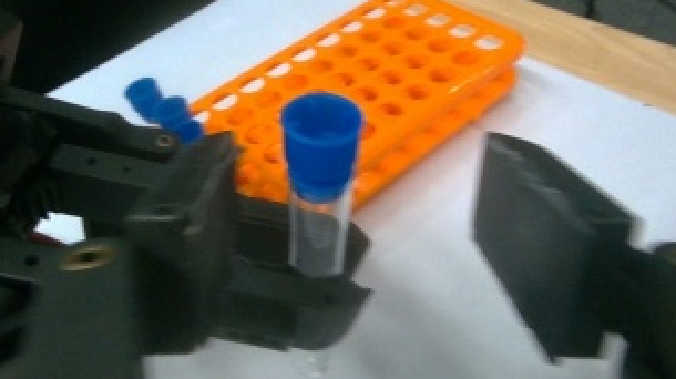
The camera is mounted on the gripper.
Prompt: Can u tell how long the blue cap @ 322,118 is
1. 1.6 in 2. 0.8 in
Response: 2. 0.8 in

Prompt: What width must the gripper clear to close on the blue cap @ 322,118?
Response: 0.5 in

Prompt: How do the orange rack @ 413,56 and the blue cap @ 322,118 compare, which is closer to the camera?
1. the orange rack 2. the blue cap
Response: 2. the blue cap

